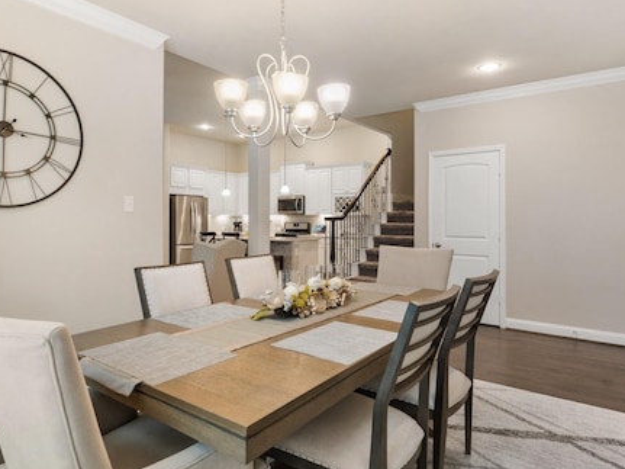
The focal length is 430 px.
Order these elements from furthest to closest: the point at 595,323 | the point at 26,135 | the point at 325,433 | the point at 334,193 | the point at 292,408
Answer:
the point at 334,193, the point at 595,323, the point at 26,135, the point at 325,433, the point at 292,408

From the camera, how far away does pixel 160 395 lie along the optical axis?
3.97 ft

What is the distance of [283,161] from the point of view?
8909mm

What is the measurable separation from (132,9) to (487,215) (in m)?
4.06

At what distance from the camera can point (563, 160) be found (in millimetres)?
4487

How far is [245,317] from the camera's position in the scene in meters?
2.05

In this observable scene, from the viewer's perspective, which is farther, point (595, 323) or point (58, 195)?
point (595, 323)

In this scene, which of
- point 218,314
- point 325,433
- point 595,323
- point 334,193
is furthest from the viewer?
point 334,193

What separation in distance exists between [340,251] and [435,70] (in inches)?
137

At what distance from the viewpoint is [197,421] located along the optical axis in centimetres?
113

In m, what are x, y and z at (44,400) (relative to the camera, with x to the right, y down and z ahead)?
(-0.58, 0.36, 0.91)

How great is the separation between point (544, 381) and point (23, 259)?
3.72 m

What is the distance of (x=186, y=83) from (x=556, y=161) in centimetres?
411

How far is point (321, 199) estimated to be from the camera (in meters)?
8.28

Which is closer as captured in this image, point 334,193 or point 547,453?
point 547,453

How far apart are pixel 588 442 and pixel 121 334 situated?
2.51m

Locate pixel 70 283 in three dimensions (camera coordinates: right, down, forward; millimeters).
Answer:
(-1616, 325, 2760)

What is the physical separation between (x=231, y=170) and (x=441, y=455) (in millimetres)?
8211

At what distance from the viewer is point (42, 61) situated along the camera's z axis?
101 inches

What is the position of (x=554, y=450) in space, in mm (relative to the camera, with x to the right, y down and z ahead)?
(1265, 1131, 2410)

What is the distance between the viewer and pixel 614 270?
432 cm

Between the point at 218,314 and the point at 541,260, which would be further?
the point at 541,260

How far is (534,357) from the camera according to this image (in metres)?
3.91
